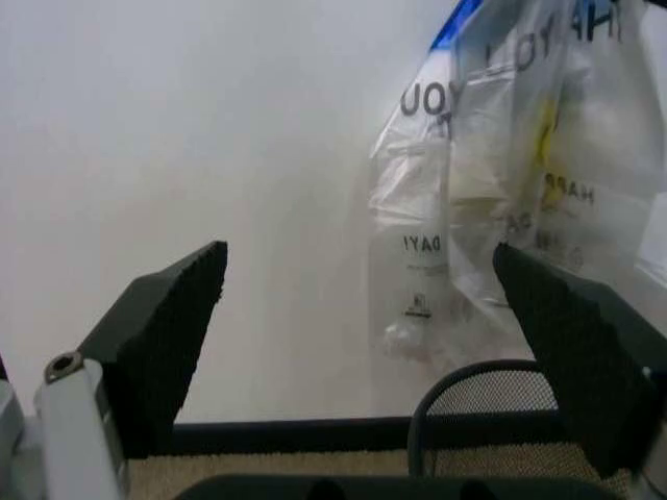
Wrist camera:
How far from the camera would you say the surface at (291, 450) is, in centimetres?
Around 60.5 cm.

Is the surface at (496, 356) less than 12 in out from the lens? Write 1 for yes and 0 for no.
0

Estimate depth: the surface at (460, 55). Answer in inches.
The depth is 16.4 in.

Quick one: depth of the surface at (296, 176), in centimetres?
49.2 cm, roughly.

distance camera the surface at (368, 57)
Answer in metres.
Its depth is about 0.452 m.

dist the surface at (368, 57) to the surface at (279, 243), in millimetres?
My estimate is 234 mm.

